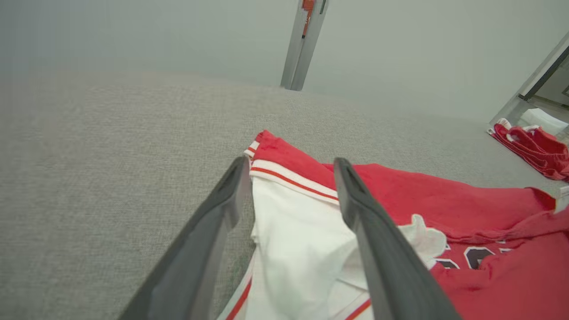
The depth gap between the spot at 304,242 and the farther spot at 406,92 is 650 mm.
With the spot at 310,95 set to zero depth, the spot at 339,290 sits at -253 mm.
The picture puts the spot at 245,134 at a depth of 253 mm.
